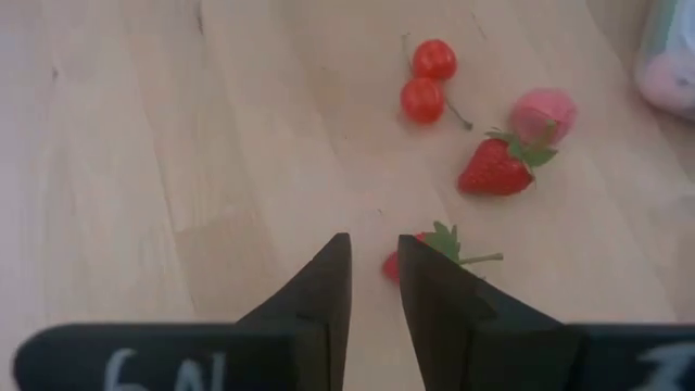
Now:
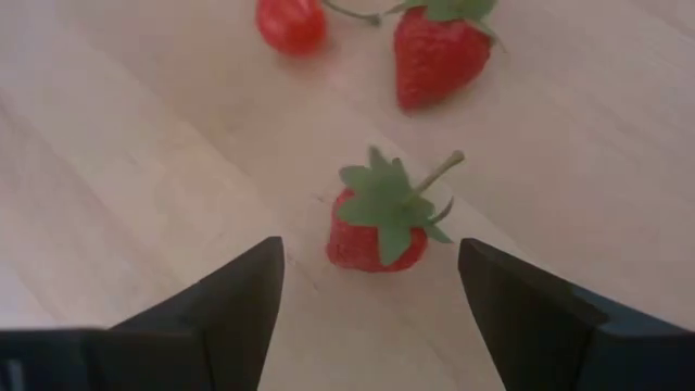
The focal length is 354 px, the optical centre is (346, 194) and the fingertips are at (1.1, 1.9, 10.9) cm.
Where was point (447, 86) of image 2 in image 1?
[494, 191]
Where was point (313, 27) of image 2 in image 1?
[434, 113]
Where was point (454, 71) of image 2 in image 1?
[503, 185]
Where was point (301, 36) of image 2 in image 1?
[425, 113]
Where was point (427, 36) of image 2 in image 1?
[499, 159]
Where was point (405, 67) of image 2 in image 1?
[476, 167]
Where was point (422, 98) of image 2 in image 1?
[475, 188]
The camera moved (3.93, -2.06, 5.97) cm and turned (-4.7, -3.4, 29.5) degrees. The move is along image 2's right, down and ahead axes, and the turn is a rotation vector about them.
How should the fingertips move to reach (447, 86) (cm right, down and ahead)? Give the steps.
In image 1: (494, 191)
Lens distortion: small
Without the rotation = (494, 191) rotated by (4.7, 3.4, -29.5) degrees = (491, 82)
Disparity in x = 491 - 447 = 44 px
Pixels from centre = 491 - 346 = 145 px
Depth = (focal length * move right - pixels from centre * move ahead) / disparity = (354 * 3.93 - 145 * 5.97) / 44 = (1391.22 - 865.65) / 44 = 525.57 / 44 = 11.9 cm
Right of the camera = (x - centre x) * depth / focal length = (447 - 346) * 11.9 / 354 = 3.4 cm
Down from the camera = (y - centre y) * depth / focal length = (86 - 194) * 11.9 / 354 = -3.6 cm
From the fingertips = (right, down, depth) - fingertips = (3.4, -3.6, 11.9) - (1.1, 1.9, 10.9) = (2.3, -5.5, 1.0) cm
Between the fingers? no
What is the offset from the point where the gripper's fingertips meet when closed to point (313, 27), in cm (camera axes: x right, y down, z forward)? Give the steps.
In image 1: (434, 113)
Lens distortion: small
Without the rotation = (434, 113) rotated by (4.7, 3.4, -29.5) degrees = (397, 42)
Disparity in x = 397 - 313 = 84 px
Pixels from centre = 397 - 346 = 51 px
Depth = (focal length * move right - pixels from centre * move ahead) / disparity = (354 * 3.93 - 51 * 5.97) / 84 = (1391.22 - 304.47) / 84 = 1086.75 / 84 = 12.9 cm
Right of the camera = (x - centre x) * depth / focal length = (313 - 346) * 12.9 / 354 = -1.2 cm
Down from the camera = (y - centre y) * depth / focal length = (27 - 194) * 12.9 / 354 = -6.1 cm
From the fingertips = (right, down, depth) - fingertips = (-1.2, -6.1, 12.9) - (1.1, 1.9, 10.9) = (-2.3, -8.0, 2.0) cm
Between the fingers? no
